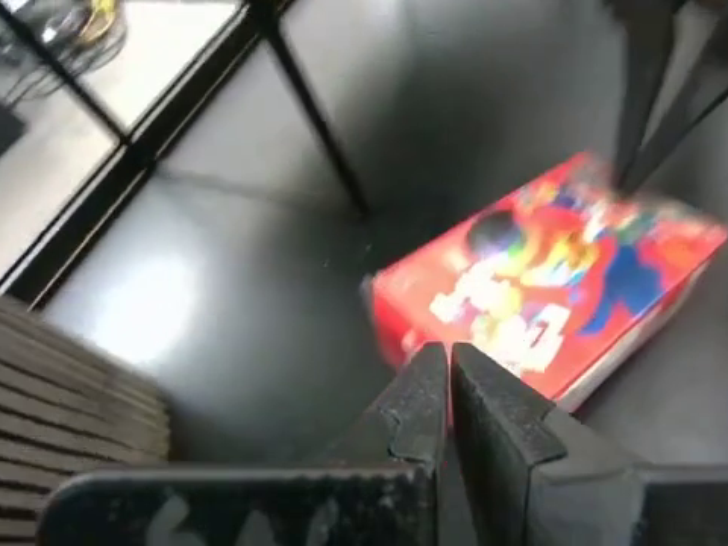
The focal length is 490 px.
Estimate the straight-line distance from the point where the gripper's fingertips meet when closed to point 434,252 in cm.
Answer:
9.1

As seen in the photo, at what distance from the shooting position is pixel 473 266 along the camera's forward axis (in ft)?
0.606

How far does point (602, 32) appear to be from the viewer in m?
0.308

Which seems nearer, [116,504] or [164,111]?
[116,504]

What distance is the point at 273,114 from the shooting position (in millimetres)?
372

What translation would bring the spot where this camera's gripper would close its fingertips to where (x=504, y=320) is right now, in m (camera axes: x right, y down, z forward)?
(0.030, -0.003, 0.061)

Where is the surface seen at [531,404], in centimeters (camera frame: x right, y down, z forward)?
(2.5, 2.0, 7.2)

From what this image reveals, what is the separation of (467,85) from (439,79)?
2.2 centimetres

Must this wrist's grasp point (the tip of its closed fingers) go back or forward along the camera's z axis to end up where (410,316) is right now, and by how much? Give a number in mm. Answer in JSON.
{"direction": "forward", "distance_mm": 68}

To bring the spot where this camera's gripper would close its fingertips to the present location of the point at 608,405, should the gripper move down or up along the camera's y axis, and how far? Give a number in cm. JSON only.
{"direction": "down", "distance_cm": 3.5}

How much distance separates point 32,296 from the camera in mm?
346

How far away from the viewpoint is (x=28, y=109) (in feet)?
7.292

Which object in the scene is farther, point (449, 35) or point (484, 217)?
point (449, 35)

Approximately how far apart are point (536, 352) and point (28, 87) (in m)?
2.864

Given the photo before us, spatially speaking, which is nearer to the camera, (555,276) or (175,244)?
(555,276)

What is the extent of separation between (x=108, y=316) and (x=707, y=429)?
324 millimetres

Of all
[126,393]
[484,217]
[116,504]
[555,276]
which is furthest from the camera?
[126,393]

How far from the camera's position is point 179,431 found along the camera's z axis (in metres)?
0.258

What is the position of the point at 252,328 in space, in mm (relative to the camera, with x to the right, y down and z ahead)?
(-61, 31, 276)

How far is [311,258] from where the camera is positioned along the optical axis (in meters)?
0.288

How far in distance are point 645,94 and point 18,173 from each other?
228.0cm

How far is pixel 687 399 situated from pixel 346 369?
151 mm

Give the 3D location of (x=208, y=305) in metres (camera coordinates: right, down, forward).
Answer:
(-0.090, 0.019, 0.295)

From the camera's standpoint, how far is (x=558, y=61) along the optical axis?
12.15 inches

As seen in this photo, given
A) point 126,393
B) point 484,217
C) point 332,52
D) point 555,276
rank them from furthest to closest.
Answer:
point 332,52, point 126,393, point 484,217, point 555,276

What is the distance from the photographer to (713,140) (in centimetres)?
24.2

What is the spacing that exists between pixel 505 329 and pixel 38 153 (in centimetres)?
228.4
